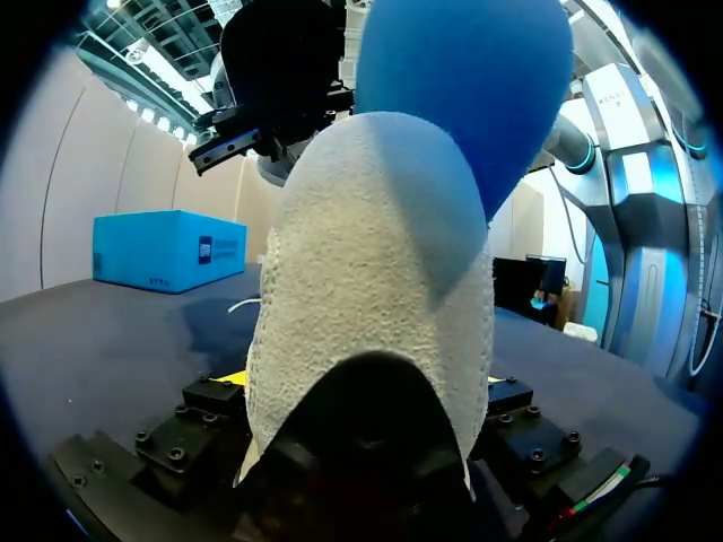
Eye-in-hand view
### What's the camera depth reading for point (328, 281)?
0.05 m, roughly.

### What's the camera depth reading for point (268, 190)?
2.37 m, roughly.

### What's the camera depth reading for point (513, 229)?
2.22 m, roughly.

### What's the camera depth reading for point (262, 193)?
2.37 m, roughly.

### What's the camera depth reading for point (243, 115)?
0.10 m, roughly.

